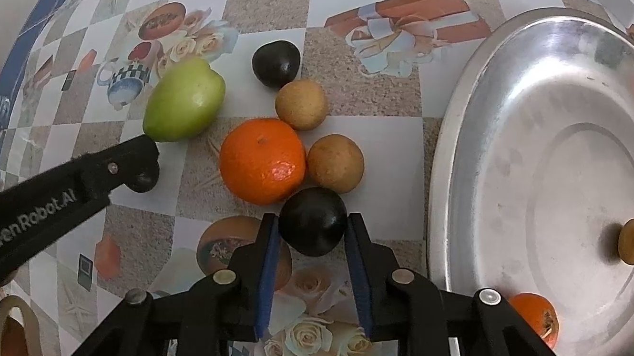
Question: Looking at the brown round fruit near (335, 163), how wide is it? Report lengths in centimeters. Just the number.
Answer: 2.6

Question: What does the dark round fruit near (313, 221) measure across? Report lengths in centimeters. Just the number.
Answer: 2.8

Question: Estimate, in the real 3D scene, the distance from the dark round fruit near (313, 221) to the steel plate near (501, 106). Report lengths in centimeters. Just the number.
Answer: 11.1

